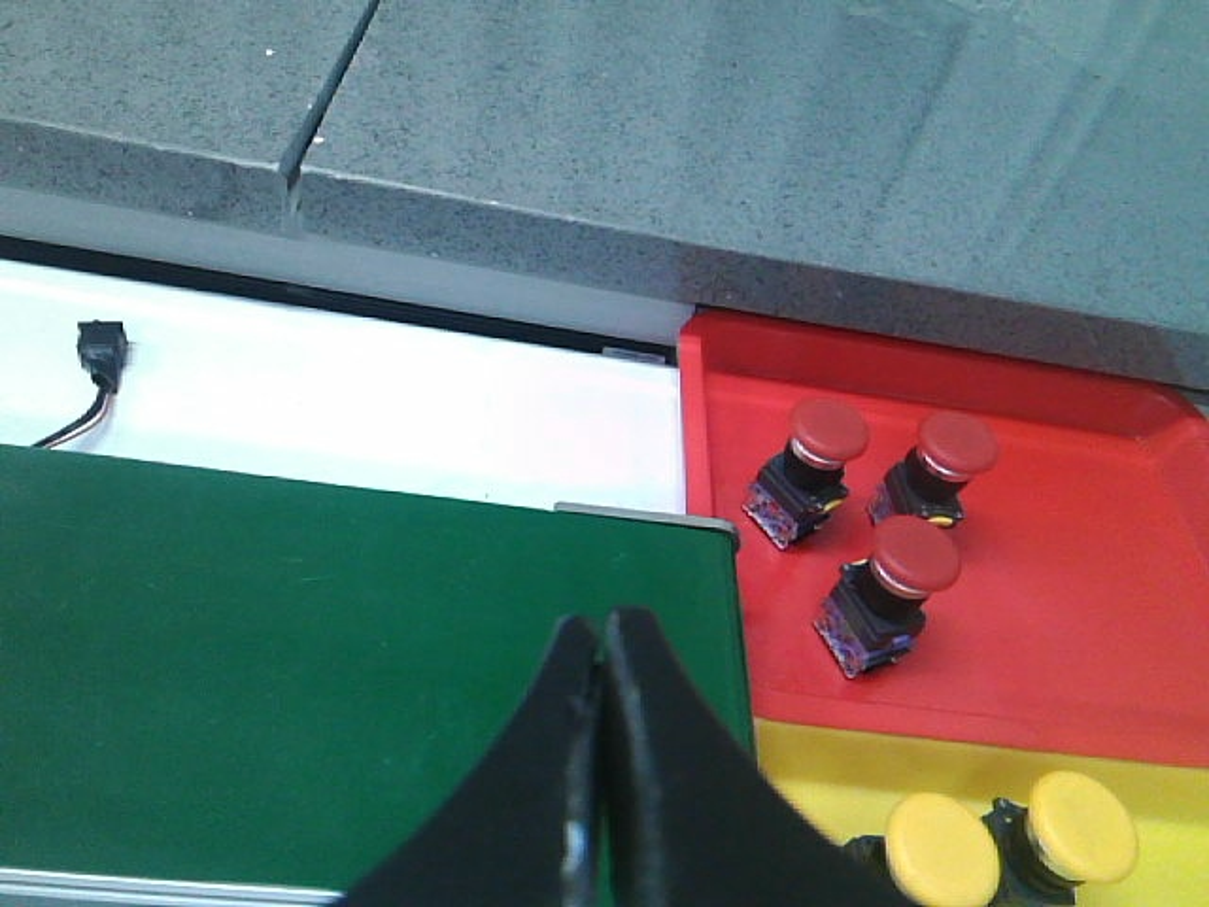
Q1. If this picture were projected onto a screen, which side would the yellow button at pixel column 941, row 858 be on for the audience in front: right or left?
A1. Right

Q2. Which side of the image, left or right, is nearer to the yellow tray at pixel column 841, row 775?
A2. Right

